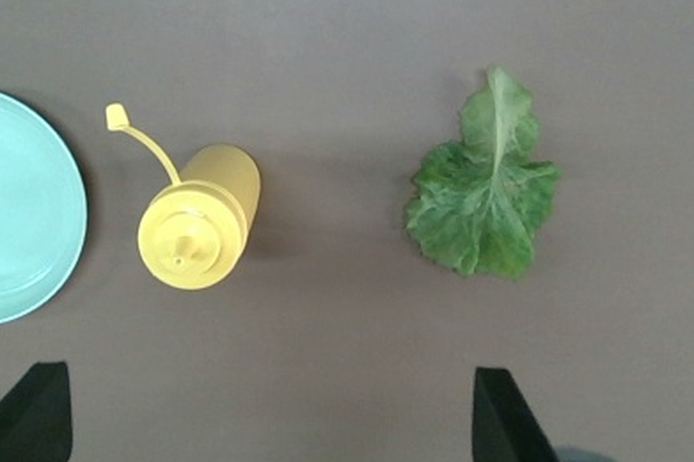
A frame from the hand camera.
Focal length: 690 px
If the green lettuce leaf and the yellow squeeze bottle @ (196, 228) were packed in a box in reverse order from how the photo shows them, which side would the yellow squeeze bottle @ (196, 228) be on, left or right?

Right

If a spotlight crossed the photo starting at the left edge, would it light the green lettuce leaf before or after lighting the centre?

After

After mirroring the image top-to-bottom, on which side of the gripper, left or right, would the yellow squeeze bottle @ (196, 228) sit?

Left

